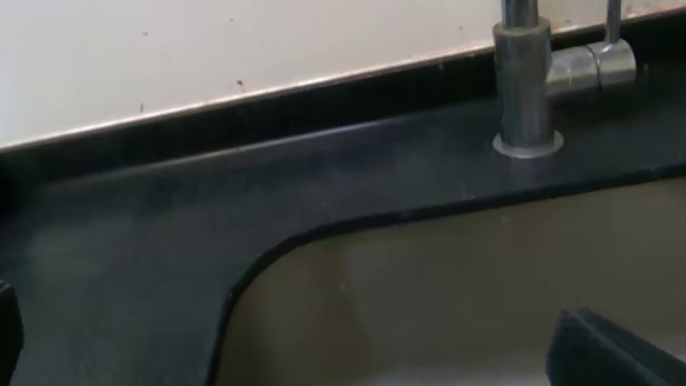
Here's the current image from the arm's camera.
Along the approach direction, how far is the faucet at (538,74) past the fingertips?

27.4 cm

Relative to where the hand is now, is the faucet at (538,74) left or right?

right

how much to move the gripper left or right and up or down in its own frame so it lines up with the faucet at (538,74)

right: 16.5 cm, down: 6.3 cm

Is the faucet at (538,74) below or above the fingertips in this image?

above

